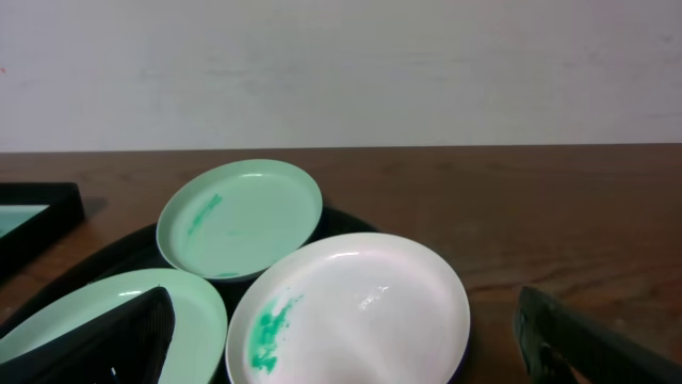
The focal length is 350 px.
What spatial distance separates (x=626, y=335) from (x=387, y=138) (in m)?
0.414

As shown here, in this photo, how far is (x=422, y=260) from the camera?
296mm

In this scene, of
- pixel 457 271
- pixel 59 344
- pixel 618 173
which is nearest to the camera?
pixel 59 344

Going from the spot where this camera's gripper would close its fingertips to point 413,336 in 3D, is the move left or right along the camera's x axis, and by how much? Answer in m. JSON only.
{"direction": "right", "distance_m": 0.057}

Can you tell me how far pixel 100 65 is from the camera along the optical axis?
1.914ft

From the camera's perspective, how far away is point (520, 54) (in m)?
0.514

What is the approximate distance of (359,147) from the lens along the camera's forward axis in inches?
24.19

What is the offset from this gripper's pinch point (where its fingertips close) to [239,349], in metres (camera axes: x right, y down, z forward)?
(-0.071, 0.079, 0.152)

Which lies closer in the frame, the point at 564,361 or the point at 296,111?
the point at 564,361

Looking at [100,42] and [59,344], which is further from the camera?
[100,42]

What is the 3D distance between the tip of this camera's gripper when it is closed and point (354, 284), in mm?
211

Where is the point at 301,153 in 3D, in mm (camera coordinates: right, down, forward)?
(-65, -66, 613)

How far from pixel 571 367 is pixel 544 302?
1.5 centimetres

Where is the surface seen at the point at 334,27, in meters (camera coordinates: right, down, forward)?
(-0.006, -0.246, 0.519)

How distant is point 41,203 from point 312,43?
0.459m

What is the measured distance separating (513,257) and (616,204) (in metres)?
0.182

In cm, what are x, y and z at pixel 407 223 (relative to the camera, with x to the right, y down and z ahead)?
(8.3, 3.9, 41.5)

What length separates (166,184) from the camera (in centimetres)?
54.5

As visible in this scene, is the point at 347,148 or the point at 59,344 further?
the point at 347,148

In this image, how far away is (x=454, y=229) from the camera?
39.8cm

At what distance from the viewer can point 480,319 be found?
290 millimetres

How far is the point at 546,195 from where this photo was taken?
444mm

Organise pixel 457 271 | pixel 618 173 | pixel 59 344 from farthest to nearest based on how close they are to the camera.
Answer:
pixel 618 173 → pixel 457 271 → pixel 59 344

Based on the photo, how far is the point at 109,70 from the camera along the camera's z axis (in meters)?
0.587

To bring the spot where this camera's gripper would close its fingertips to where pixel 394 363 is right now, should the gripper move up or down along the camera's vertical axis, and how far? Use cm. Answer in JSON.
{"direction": "down", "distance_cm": 8.8}

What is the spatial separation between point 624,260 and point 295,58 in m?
0.494

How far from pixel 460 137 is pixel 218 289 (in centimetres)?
45.3
